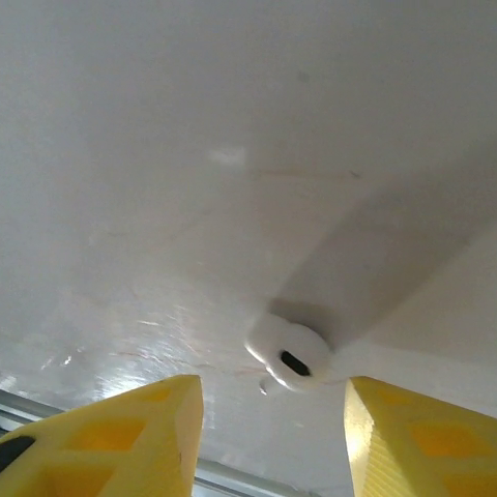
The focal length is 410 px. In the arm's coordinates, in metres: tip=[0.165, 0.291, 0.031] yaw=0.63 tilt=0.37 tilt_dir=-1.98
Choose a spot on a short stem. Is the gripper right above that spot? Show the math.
Short stem: at (266, 385)
Spot straight below the gripper: (285, 363)
Gap right in the image ≈ -0.009 m
Gap up in the image ≈ -0.028 m
Image right, in the arm's axes = (cos(yaw), sin(yaw)) = (cos(0.63), sin(0.63)) = (0.808, 0.589)
Image up, in the arm's axes = (-sin(yaw), cos(yaw)) = (-0.589, 0.808)
Move = gap right × image right + gap up × image up = -0.009 × (0.808, 0.589) + (-0.028) × (-0.589, 0.808) = (0.009, -0.028) m
Target = tip + move = (0.165, 0.291) + (0.009, -0.028) = (0.174, 0.263) m
Distance to move = √(0.009² + (-0.028)²) = 0.029 m
Lined up (within 0.02 m)? 0.029 ≥ 0.02, so no
